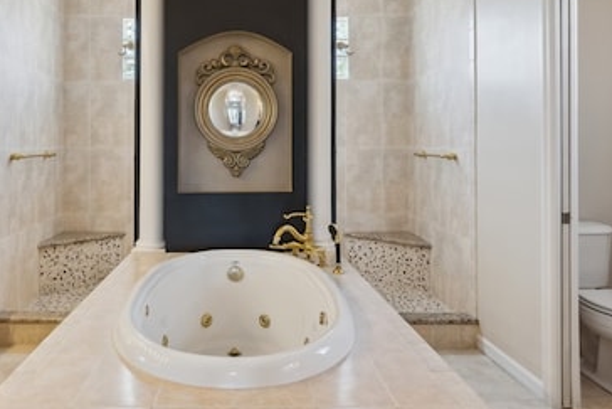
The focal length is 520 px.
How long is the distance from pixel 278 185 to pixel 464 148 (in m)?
1.20

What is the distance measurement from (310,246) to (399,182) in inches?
69.6

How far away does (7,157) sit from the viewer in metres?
2.99

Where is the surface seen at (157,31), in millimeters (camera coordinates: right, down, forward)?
(-836, -974, 2768)

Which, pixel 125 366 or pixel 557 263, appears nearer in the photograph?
pixel 125 366

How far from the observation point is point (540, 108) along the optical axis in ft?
8.34

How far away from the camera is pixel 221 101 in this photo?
2.89 metres

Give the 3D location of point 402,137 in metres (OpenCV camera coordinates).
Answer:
(0.76, -0.56, 4.30)

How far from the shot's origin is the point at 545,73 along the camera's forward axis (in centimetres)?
249

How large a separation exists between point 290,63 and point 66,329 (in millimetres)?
1822

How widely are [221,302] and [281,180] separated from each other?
784 millimetres

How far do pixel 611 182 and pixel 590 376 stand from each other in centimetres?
117

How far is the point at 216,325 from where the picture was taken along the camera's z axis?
257 cm

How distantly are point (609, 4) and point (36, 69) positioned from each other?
3.71m

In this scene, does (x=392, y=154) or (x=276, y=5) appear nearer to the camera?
(x=276, y=5)

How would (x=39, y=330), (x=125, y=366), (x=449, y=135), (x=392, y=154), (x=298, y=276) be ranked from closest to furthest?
(x=125, y=366) < (x=298, y=276) < (x=39, y=330) < (x=449, y=135) < (x=392, y=154)

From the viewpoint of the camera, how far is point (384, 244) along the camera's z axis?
4040 mm

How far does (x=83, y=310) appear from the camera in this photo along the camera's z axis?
203 centimetres

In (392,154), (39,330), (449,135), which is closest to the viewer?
(39,330)

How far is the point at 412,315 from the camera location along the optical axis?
3381mm

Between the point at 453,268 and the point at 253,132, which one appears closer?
the point at 253,132

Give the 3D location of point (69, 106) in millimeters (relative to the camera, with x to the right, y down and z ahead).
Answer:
(-1892, -777, 3917)

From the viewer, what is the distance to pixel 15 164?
3127 millimetres
